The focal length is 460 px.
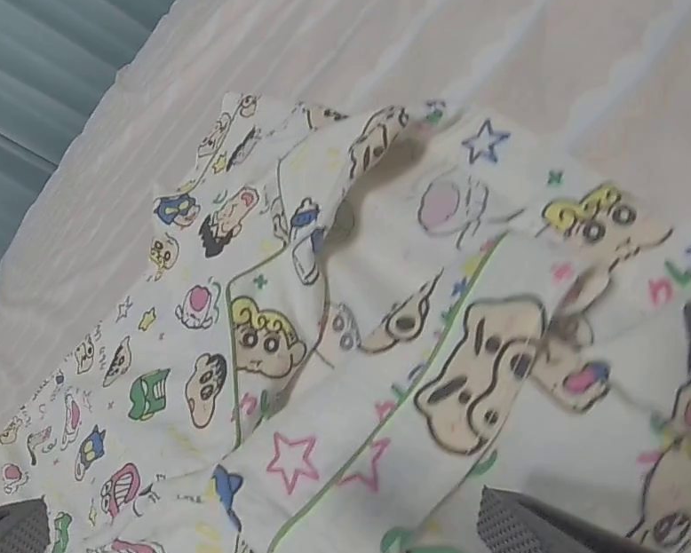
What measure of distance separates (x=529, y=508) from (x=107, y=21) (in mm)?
1616

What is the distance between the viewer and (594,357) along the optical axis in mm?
136

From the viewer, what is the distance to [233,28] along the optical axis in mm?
562

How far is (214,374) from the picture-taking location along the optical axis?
27.4 centimetres

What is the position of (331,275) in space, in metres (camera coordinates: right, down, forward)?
(-0.007, 0.000, 0.241)

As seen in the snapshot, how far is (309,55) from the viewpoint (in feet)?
1.272

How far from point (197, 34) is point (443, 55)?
1.804 ft

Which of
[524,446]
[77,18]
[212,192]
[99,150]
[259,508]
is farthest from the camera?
[77,18]

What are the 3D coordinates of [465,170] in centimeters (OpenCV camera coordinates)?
(5.9, -5.0, 22.0)

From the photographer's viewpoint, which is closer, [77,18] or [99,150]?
[99,150]

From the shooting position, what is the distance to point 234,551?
198 millimetres

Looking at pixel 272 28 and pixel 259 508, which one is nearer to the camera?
pixel 259 508

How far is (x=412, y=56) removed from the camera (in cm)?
29.4

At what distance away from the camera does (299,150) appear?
0.268m

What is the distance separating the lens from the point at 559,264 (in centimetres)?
15.8

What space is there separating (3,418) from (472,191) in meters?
0.712

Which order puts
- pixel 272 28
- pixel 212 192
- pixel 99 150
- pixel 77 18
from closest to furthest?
pixel 212 192
pixel 272 28
pixel 99 150
pixel 77 18

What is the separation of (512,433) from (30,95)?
1.633 m

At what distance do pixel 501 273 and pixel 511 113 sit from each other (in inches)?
4.04

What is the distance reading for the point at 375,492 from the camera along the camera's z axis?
156 millimetres

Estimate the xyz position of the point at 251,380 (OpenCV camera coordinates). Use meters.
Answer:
(-0.048, 0.054, 0.232)

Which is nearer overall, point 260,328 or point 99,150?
point 260,328

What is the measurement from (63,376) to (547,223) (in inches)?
19.04
